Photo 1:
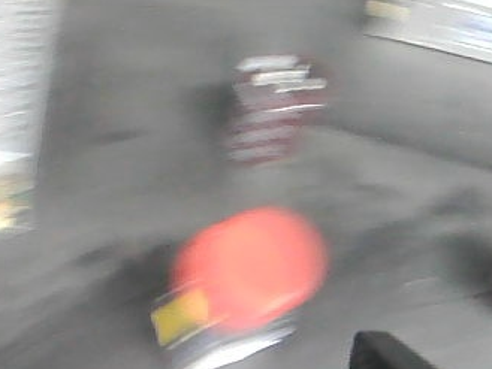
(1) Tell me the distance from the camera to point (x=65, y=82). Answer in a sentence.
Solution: The depth is 0.359 m.
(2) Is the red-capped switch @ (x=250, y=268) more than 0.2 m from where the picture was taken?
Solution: yes
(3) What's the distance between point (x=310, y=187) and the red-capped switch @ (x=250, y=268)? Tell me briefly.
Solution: Just about 0.113 m.
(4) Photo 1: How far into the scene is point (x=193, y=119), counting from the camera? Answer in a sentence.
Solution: The camera is 0.361 m from point (x=193, y=119).
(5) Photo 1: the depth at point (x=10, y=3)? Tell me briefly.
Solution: Somewhere near 0.327 m.
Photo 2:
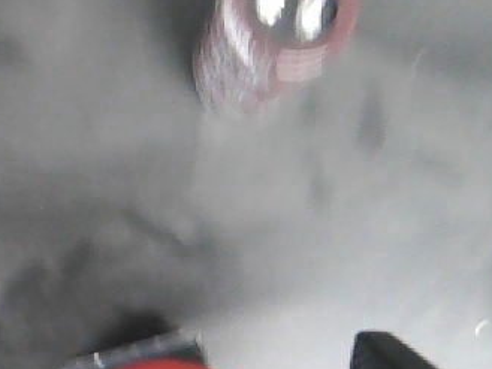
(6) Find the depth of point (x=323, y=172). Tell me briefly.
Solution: 0.221 m from the camera.
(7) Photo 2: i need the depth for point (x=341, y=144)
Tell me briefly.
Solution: 0.224 m, roughly.
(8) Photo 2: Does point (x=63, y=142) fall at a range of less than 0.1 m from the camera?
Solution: no
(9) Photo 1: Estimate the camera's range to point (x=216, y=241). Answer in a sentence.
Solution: The depth is 0.252 m.
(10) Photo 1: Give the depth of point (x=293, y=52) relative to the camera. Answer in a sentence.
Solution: I'd estimate 0.390 m.
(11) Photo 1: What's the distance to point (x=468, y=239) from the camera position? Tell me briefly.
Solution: 0.356 m or so.
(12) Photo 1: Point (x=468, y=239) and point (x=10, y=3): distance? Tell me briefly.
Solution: Best guess: 0.235 m.
